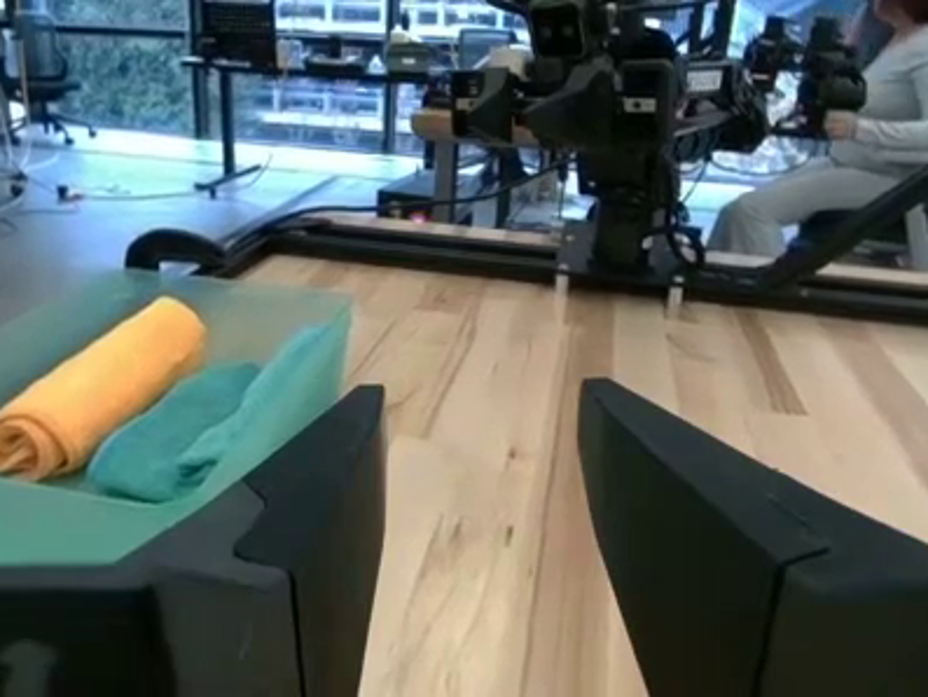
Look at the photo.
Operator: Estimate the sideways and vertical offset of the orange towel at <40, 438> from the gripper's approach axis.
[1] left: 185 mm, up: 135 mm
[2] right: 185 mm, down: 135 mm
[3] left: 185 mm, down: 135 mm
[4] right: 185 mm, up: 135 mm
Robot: [3]
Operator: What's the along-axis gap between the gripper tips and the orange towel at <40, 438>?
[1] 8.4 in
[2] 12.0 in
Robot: [1]
